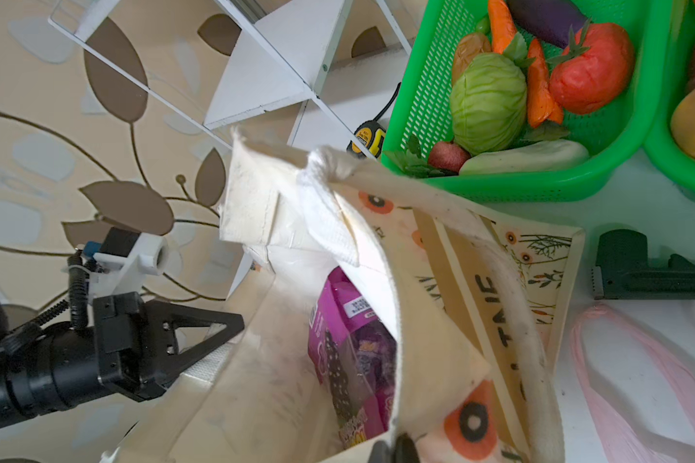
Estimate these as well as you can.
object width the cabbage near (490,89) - 7.8 cm
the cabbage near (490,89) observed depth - 33.4 cm
